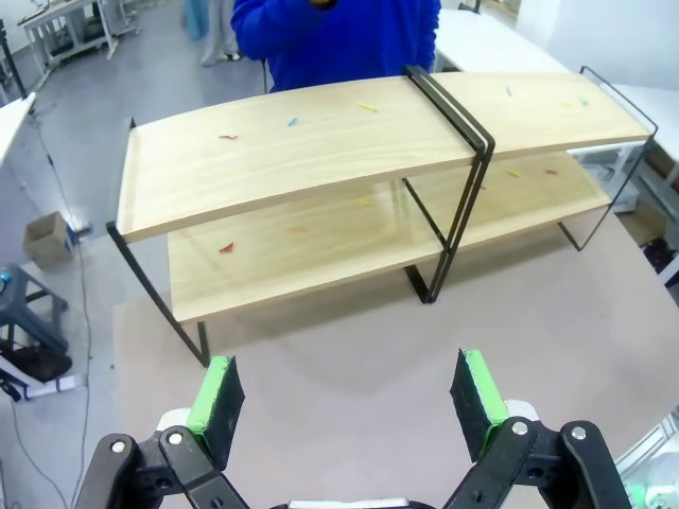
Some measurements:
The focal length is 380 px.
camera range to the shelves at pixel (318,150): 16.0in
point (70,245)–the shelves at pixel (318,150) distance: 79.3in
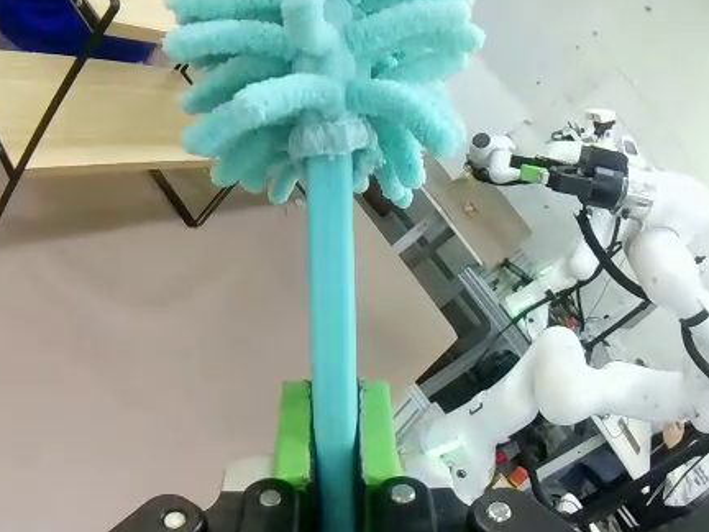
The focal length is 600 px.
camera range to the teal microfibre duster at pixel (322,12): 4.3in
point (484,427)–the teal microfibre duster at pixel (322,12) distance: 46.7in
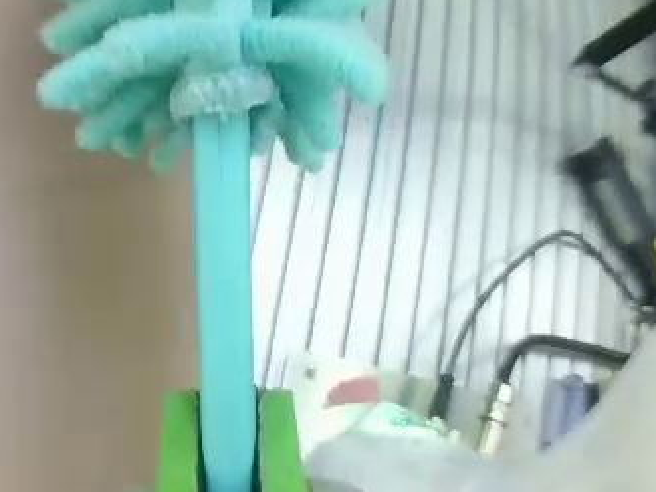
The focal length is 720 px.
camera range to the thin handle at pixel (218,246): 4.8in
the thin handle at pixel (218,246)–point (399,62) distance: 21.9in
